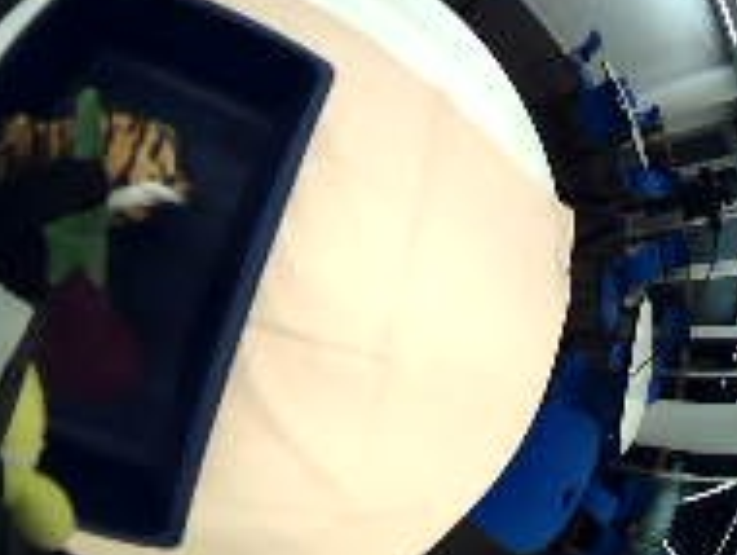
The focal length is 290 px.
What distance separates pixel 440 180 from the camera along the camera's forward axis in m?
0.40

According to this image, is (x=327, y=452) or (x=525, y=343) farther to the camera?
(x=525, y=343)

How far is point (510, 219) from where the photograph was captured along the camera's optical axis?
50.1 cm

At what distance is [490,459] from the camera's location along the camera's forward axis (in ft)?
1.56

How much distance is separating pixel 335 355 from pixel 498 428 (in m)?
0.39

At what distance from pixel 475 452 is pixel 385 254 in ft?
1.24

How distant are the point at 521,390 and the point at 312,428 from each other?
0.44m

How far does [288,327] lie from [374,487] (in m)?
0.24

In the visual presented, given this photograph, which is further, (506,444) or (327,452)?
(506,444)

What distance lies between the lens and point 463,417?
0.42 metres

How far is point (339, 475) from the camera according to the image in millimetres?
294

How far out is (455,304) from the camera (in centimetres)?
40.1

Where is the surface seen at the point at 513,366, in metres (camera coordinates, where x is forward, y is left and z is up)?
(0.500, -0.269, -0.156)

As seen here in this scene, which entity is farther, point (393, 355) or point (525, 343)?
point (525, 343)

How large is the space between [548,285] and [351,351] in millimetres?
499

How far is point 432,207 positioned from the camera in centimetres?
38.3

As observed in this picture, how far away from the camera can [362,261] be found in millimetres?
316

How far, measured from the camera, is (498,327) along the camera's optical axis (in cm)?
46.8

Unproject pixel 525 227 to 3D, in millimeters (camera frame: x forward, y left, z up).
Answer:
(535, -302, 97)

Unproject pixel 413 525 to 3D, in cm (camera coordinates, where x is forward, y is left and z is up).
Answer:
(36.3, -8.8, -37.8)

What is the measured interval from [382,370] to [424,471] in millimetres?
193
